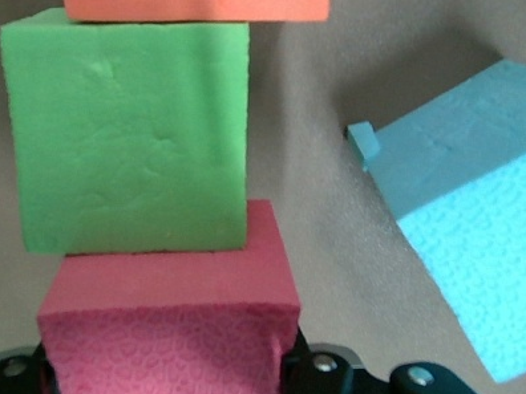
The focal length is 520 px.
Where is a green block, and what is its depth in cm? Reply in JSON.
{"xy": [132, 131], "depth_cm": 11.6}
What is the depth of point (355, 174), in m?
0.19
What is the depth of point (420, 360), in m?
0.21
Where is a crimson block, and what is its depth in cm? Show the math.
Position in the image: (168, 344)
Edge pixels: (53, 367), (298, 311)
Span in the image = sqrt((298 - 53)^2 + (367 - 311)^2) = 251 px
Physical span ≈ 5.5 cm
Depth = focal length * physical span / span in the image = 520 * 5.5 / 251 = 11.4 cm
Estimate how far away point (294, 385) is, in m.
0.10
